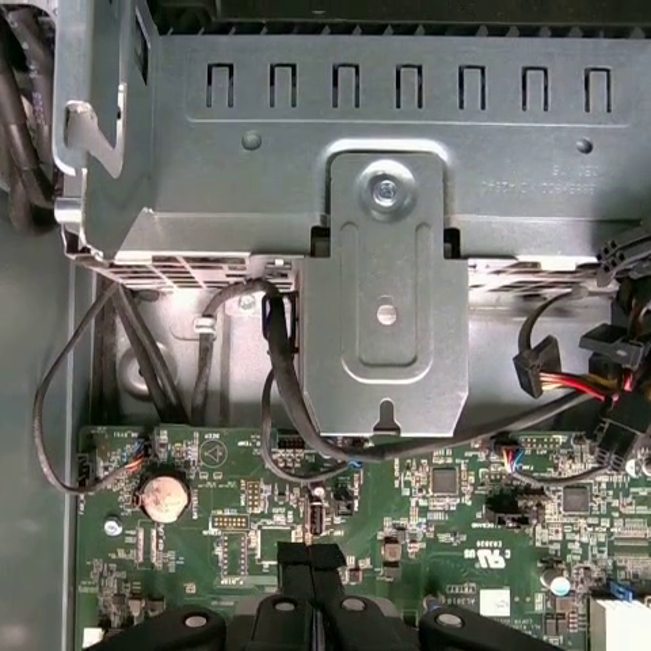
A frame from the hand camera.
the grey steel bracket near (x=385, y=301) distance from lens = 15.7 centimetres
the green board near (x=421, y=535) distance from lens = 23.4 centimetres
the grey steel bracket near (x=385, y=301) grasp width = 4.9 centimetres
